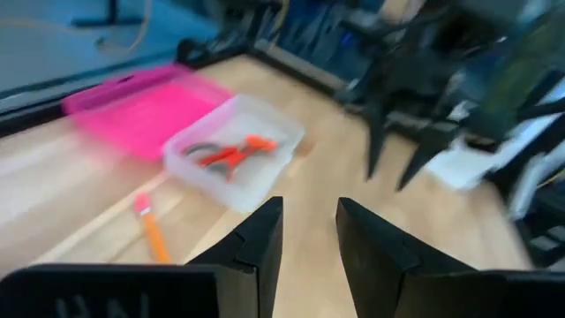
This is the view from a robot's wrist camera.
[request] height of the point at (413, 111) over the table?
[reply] Measured up from the table, the point at (413, 111) is at 18.6 centimetres.
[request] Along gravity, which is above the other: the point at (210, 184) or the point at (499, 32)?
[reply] The one that's higher is the point at (499, 32).
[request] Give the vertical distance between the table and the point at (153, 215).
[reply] Measured up from the table, the point at (153, 215) is at 0.0 centimetres.
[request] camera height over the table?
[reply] The camera is 27.4 centimetres above the table.
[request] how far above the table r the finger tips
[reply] The fingertips are 20.0 centimetres off the table.
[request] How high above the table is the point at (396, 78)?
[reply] Measured up from the table, the point at (396, 78) is at 21.1 centimetres.
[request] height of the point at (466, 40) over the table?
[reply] Relative to the table, the height of the point at (466, 40) is 26.4 centimetres.
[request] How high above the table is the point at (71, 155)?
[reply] The point at (71, 155) is 0.0 centimetres above the table.
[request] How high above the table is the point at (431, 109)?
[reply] Relative to the table, the height of the point at (431, 109) is 19.7 centimetres.
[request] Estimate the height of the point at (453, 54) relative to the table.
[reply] Relative to the table, the height of the point at (453, 54) is 24.9 centimetres.
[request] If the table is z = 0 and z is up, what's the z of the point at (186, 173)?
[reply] Measured up from the table, the point at (186, 173) is at 2.0 centimetres.
